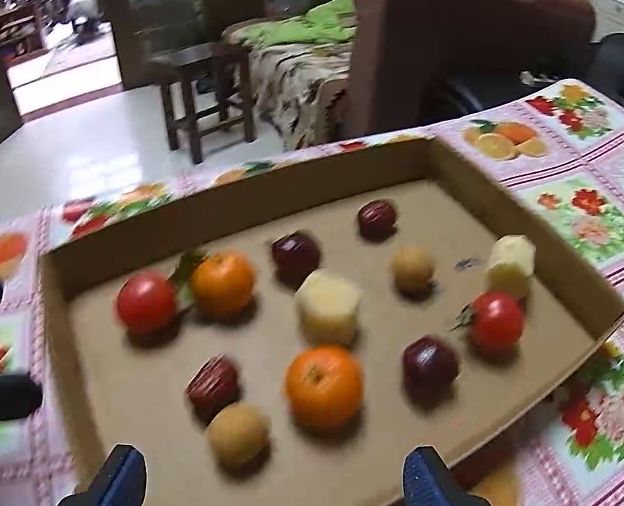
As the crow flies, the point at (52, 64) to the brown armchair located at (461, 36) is 4.05 metres.
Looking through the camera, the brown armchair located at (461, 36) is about 1.24 metres away.
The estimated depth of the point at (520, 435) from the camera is 0.20 metres.
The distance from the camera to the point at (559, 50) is 1.35 metres.
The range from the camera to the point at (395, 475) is 0.18 metres.
